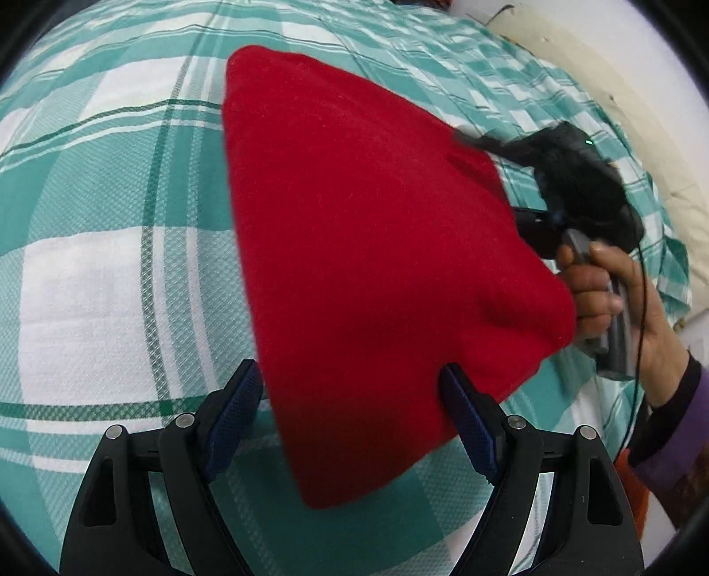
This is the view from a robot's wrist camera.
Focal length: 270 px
Tell me the distance from the camera to the point at <296, 480>.
A: 7.7cm B: 16.7cm
A

What distance separates the point at <239, 211> from the camera?
A: 40.6cm B: 4.7cm C: 9.7cm D: 19.8cm
C

How far is the point at <175, 406> from me, looking through this camera?
A: 13.7cm B: 7.2cm C: 3.8cm
B

From where this photo was taken, how far away is the point at <420, 102>?
A: 24.1cm B: 13.2cm C: 7.2cm
A

Looking at this photo, what's the depth of the point at <259, 381>?
A: 3.3cm B: 8.8cm C: 14.3cm D: 5.4cm
B

please estimate depth for the point at <338, 400>
A: 8.6cm B: 17.4cm
A

